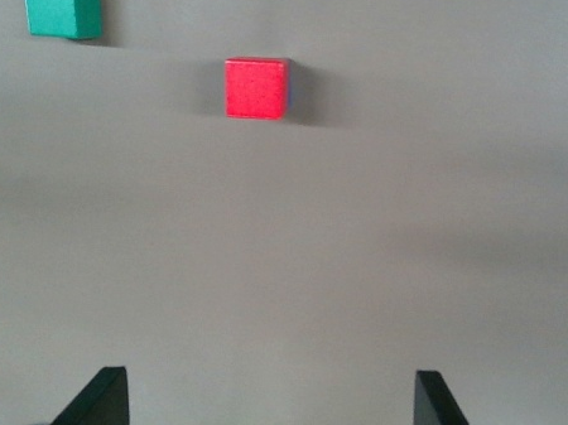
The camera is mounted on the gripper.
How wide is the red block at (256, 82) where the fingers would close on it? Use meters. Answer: Just about 0.057 m.
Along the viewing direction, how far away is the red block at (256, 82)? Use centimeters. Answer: It's roughly 43.9 cm from the lens.
